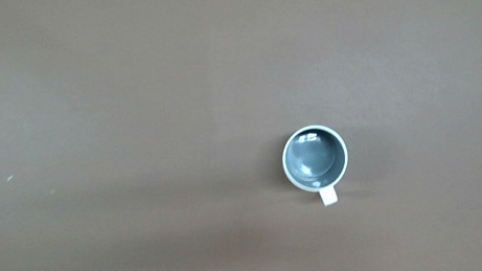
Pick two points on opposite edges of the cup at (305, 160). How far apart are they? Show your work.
Real size ≈ 9.1 cm
Endpoints: (282, 154), (344, 171)
Size in the image = √((344 − 282)² + (171 − 154)²) = 64 px
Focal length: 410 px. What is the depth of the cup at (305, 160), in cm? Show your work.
Depth = focal length × real size ÷ size in the image = 410 × 9.1 ÷ 64 = 58.3 cm
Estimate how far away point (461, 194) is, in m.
0.608
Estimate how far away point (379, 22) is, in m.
0.581
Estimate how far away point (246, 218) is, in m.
0.612
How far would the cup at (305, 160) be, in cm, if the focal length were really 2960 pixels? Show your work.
Depth = focal length × real size ÷ size in the image = 2960 × 9.1 ÷ 64 = 420.9 cm
